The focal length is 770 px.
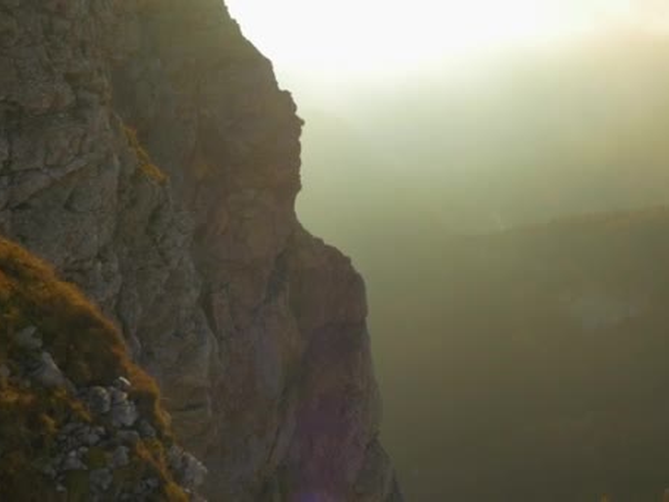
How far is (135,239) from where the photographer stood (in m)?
36.7

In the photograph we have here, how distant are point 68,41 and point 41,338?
18.1m

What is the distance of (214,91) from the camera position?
51738mm

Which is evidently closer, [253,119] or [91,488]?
[91,488]

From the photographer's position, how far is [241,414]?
51.2 meters

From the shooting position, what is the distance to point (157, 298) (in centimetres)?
3788

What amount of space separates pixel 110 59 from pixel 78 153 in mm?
11185

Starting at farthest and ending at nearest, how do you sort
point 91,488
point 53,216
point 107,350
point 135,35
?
1. point 135,35
2. point 53,216
3. point 107,350
4. point 91,488

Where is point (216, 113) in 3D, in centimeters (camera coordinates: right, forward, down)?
(-798, 5158, -925)

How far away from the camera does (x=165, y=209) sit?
38.6m

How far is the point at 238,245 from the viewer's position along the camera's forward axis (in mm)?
52071

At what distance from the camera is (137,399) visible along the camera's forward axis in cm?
2194

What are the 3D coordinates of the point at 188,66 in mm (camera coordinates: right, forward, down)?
(-9560, 49968, -12037)

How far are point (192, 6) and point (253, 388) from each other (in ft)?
85.4

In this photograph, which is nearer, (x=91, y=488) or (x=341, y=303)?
(x=91, y=488)

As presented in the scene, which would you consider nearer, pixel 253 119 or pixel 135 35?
pixel 135 35

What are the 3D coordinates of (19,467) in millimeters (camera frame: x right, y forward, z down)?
(-7373, 17838, 5067)

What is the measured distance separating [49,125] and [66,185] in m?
2.61

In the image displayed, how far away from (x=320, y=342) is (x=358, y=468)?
10.7 metres

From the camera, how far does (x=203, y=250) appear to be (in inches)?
1967

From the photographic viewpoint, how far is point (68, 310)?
22566 mm

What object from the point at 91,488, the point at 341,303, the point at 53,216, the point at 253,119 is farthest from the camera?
the point at 341,303

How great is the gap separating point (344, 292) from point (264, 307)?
12015mm
